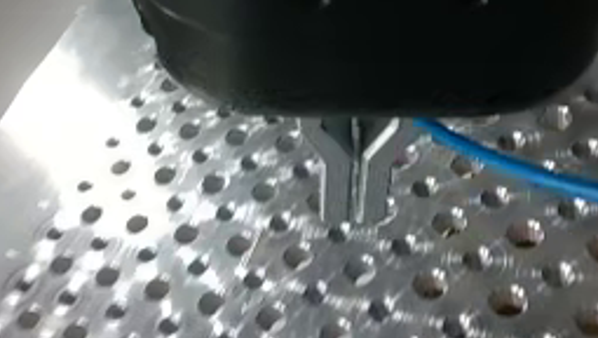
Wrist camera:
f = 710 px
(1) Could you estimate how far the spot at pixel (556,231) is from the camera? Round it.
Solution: It's 19 centimetres away.
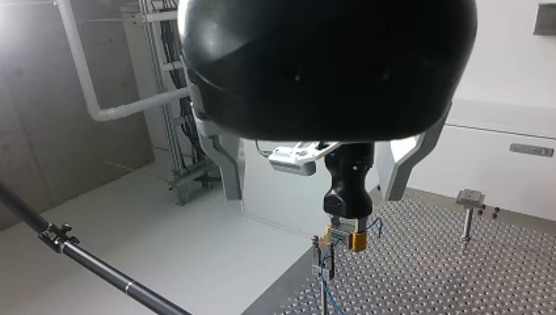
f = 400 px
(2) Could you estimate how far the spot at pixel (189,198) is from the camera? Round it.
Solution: It's 244 centimetres away.
